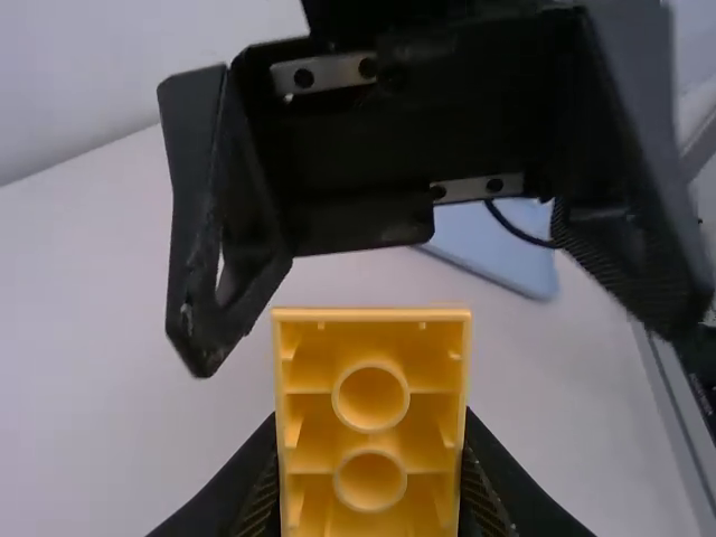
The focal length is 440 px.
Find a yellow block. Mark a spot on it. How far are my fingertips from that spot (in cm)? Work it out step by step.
Where the fingertips would meet: at (369, 431), depth ≈ 9.5 cm
Yellow block: at (373, 437), depth ≈ 8.1 cm
Forward = object depth - fingertip depth = 8.1 - 9.5 = -1.4 cm
Right of the fingertips ≈ 0.1 cm
Down from the fingertips ≈ -0.4 cm
Distance = √(forward² + right² + down²) = √((-1.4)² + 0.1² + (-0.4)²) = 1.5 cm
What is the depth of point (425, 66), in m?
0.12
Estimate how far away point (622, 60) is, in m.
0.09
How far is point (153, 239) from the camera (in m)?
0.41
